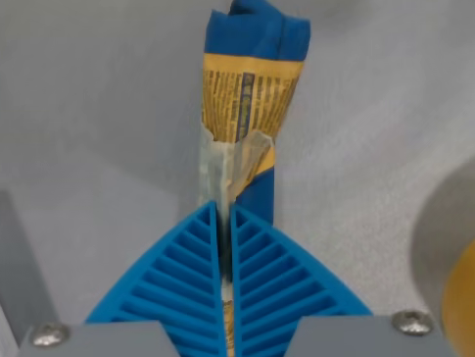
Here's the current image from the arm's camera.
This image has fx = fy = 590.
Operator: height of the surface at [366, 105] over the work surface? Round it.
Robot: 0 cm
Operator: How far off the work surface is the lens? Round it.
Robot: 22 cm
